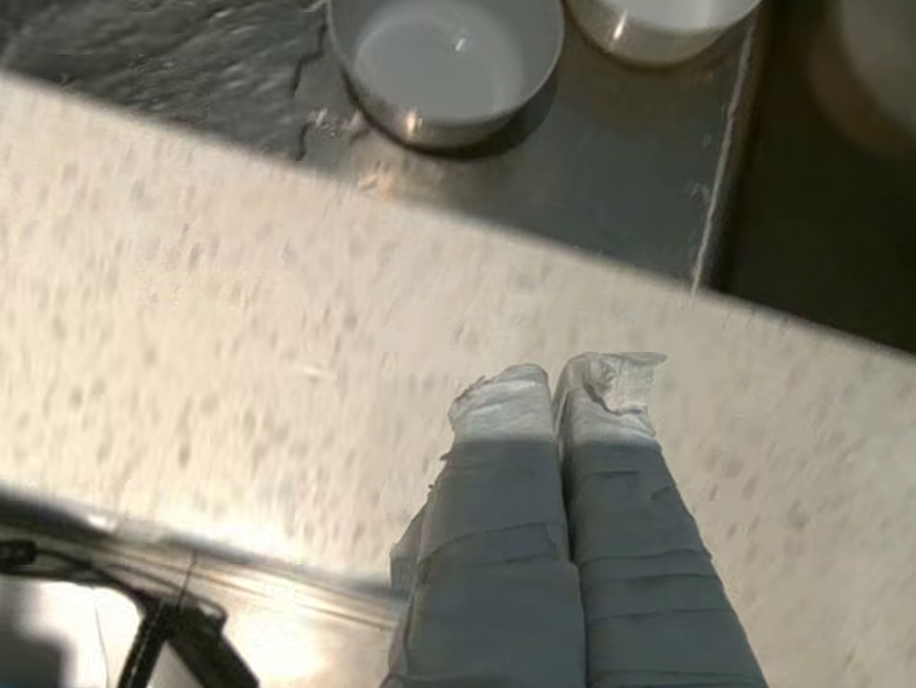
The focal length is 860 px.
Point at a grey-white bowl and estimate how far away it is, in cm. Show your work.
Location: (444, 49)
Opposite edges: (337, 62), (558, 62)
Apparent size = 558 - 337 = 221 px
Physical size ≈ 11.8 cm
Distance from the camera = focal length · physical size / apparent size = 860 · 11.8 / 221 = 45.9 cm
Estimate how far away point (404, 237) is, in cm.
21.8
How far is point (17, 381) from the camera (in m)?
0.198
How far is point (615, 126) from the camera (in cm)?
48.2
